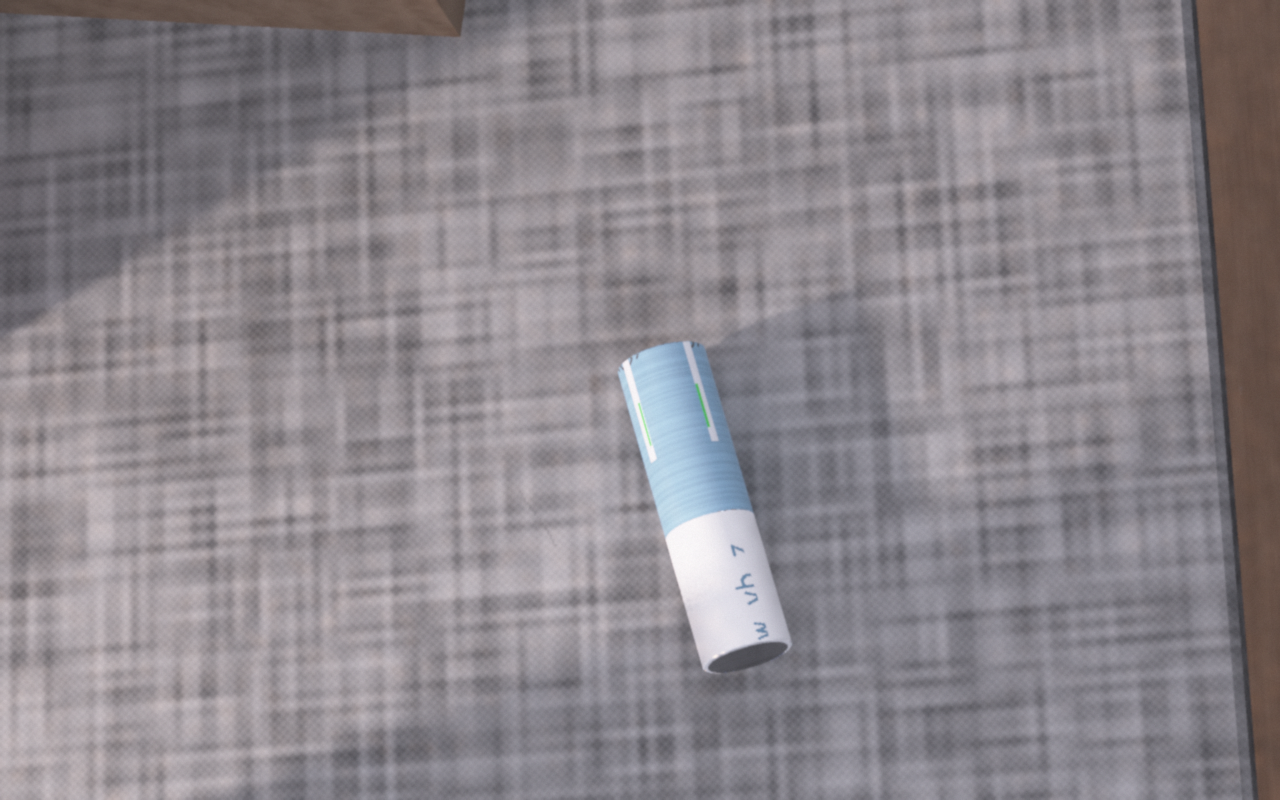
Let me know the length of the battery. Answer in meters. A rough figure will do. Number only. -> 0.07
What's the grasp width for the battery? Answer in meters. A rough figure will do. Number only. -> 0.02
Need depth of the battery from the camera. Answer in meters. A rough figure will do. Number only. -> 0.83
